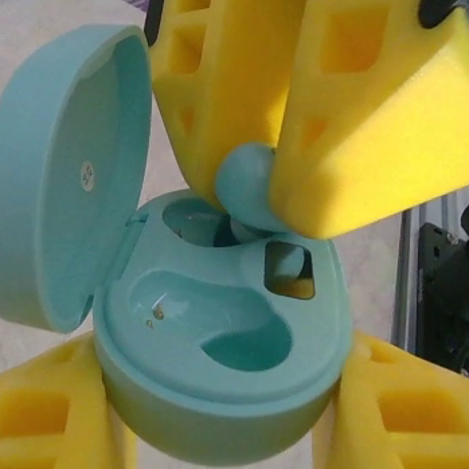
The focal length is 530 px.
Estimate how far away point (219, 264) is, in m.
0.09
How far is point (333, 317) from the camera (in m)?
0.08
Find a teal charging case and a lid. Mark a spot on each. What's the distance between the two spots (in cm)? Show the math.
Teal charging case: pixel (225, 328), depth: about 8.1 cm
Lid: pixel (79, 169), depth: about 8.3 cm
Difference in the image plane: about 3.3 cm
Depth difference = 8.3 - 8.1 = 0.2 cm
Straight-line distance = sqrt(difference in the image plane^2 + depth difference^2) = sqrt(3.3^2 + 0.2^2) = 3.3 cm
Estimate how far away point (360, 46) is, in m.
0.08
